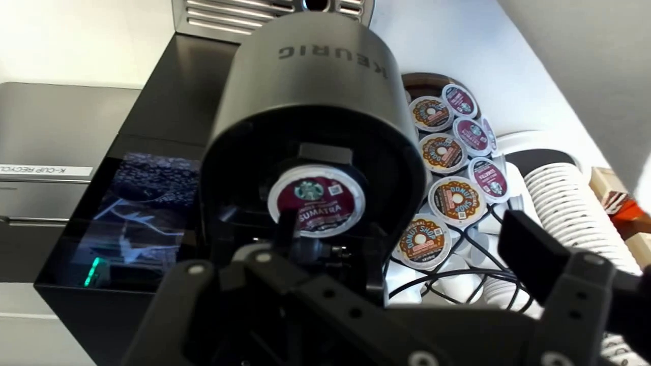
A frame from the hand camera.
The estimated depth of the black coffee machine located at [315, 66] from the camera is 18 centimetres.
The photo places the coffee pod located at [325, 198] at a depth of 19 centimetres.
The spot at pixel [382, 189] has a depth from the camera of 21 centimetres.
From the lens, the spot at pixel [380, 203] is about 22 centimetres away.
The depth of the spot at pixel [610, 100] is 18 centimetres.
